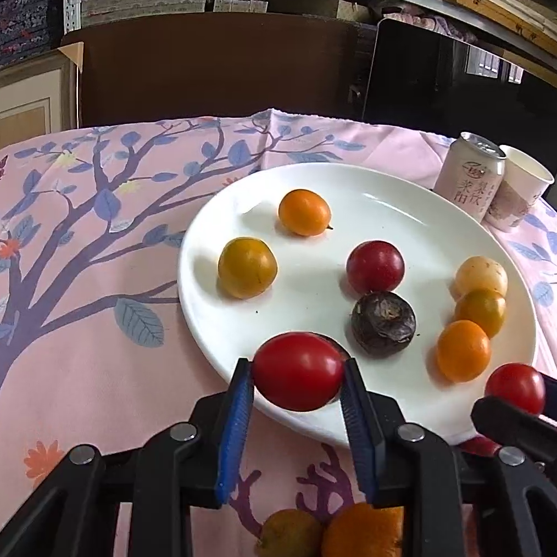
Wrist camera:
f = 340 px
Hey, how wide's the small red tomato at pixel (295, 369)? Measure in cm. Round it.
About 3 cm.
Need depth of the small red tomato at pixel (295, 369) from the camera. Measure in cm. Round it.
About 11 cm.
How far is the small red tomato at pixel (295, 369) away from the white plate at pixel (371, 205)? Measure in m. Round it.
About 0.23 m.
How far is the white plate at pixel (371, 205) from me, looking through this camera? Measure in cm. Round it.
About 30 cm.
